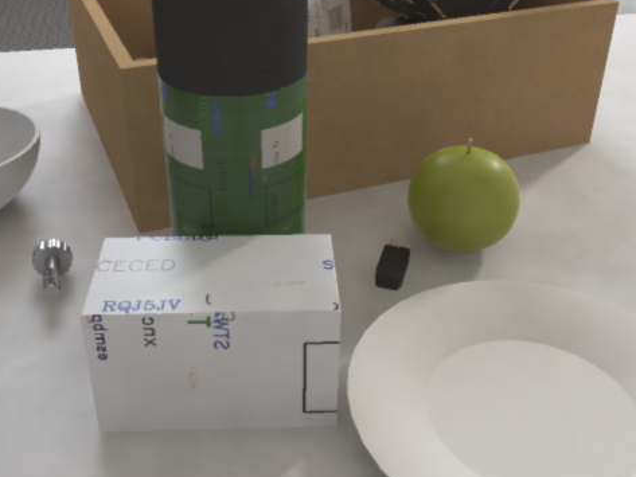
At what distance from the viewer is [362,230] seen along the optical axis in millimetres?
549

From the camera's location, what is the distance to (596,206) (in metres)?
0.58

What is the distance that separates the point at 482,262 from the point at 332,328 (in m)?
0.19

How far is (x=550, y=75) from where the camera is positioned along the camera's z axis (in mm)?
613

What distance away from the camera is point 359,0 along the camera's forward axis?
79.3 cm

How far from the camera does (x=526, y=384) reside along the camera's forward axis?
0.42 meters

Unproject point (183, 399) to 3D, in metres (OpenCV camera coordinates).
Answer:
(-0.064, 0.077, 0.384)

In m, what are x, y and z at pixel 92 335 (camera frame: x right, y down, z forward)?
(-0.102, 0.044, 0.359)

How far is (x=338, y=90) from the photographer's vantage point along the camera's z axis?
0.54m

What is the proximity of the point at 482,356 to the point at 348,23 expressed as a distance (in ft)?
1.12

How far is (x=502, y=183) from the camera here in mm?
494

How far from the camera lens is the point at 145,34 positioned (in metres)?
0.72

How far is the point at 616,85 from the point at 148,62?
1.612 feet

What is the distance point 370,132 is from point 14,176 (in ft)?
0.82

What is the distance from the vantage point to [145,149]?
0.51m

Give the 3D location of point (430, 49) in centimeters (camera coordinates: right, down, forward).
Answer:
(8.0, -13.4, 55.6)
